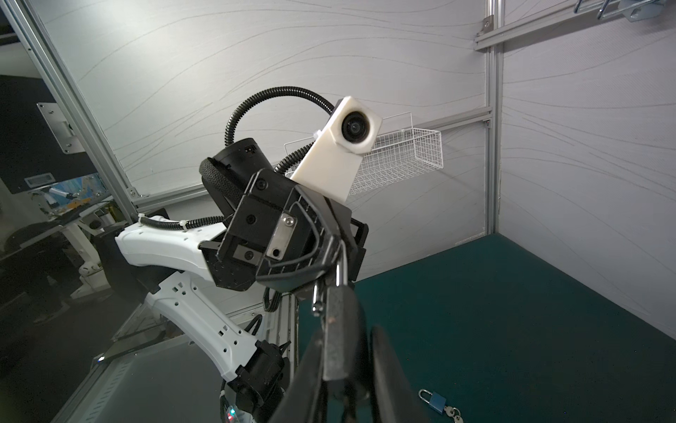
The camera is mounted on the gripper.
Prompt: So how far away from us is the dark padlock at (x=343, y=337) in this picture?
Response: The camera is separated from the dark padlock at (x=343, y=337) by 80 millimetres.

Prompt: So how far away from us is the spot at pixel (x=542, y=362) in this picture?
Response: The camera is separated from the spot at pixel (x=542, y=362) by 458 millimetres.

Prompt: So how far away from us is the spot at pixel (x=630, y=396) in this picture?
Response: The camera is separated from the spot at pixel (x=630, y=396) by 388 millimetres.

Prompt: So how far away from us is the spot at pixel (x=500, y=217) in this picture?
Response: The camera is separated from the spot at pixel (x=500, y=217) by 835 millimetres.

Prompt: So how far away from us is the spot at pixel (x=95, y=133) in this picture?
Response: The camera is separated from the spot at pixel (x=95, y=133) by 541 millimetres.

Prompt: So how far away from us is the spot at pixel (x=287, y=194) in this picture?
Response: The camera is separated from the spot at pixel (x=287, y=194) by 168 millimetres.

